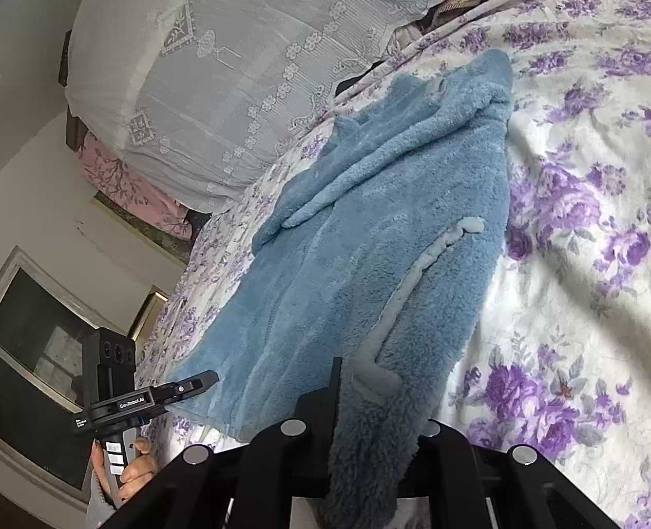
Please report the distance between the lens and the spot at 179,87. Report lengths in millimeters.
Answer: ~816mm
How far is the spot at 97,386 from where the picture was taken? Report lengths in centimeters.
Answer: ~23.7cm
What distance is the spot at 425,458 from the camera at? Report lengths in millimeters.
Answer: ~68mm
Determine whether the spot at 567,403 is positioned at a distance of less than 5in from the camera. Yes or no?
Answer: yes
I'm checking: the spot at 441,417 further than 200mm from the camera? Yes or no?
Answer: no
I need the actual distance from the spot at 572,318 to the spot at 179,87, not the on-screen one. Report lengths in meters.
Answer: ~1.090m
